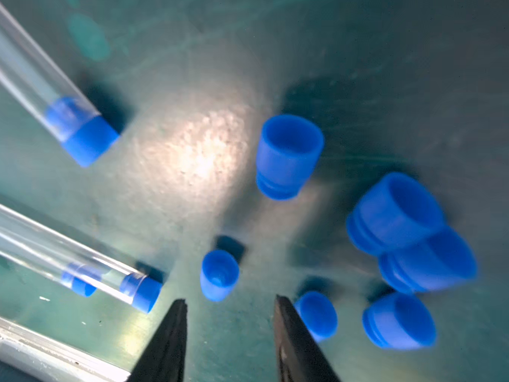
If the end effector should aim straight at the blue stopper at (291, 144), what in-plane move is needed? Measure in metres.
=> Move the gripper 0.014m right and 0.067m up.
